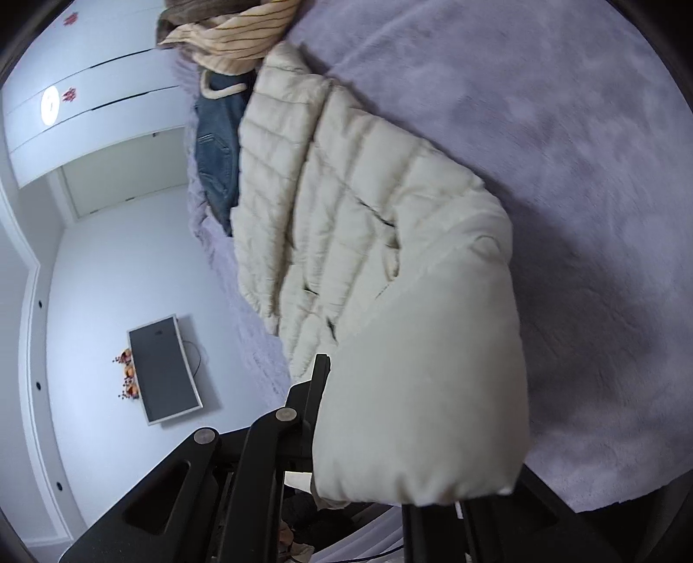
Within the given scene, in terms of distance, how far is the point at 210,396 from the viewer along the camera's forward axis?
1539mm

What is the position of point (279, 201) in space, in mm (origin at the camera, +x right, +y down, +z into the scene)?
(-64, -100, 266)

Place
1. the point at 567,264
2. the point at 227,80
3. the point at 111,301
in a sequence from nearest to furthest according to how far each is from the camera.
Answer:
the point at 567,264 → the point at 227,80 → the point at 111,301

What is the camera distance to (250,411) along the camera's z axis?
1589 millimetres

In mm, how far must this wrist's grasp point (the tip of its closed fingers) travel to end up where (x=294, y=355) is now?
285

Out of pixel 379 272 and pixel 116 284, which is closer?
pixel 379 272

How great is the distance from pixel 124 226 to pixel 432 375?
2835mm

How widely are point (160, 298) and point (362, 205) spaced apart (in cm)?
207.5

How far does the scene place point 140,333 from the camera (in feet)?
4.966

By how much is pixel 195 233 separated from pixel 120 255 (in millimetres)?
1409

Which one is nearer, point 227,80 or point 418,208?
point 418,208

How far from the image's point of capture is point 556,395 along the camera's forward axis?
113 millimetres

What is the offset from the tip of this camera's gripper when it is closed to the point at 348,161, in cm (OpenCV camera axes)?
(0.6, -13.6, 5.1)

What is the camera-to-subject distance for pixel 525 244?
11.7 cm

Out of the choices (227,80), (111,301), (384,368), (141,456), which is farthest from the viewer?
(111,301)

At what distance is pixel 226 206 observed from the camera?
1.736 ft

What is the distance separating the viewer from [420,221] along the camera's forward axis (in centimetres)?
13.9

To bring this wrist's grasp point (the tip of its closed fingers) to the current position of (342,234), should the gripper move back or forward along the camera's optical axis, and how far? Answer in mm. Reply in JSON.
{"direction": "forward", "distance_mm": 86}

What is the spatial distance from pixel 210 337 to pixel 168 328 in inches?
12.76

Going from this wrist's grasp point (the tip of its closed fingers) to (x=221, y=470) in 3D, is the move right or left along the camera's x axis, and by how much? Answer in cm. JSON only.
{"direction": "left", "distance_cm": 3.6}

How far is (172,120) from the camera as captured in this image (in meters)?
1.536

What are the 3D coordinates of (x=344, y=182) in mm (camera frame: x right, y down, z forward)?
(4, -86, 192)

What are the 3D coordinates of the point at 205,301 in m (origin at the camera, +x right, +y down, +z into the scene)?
(-1.021, 0.047, 1.856)

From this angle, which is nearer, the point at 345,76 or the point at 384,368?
the point at 384,368

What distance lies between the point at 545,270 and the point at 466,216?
5.6 cm

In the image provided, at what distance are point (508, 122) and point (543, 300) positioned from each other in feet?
0.329

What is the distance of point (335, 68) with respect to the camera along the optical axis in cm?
19.6
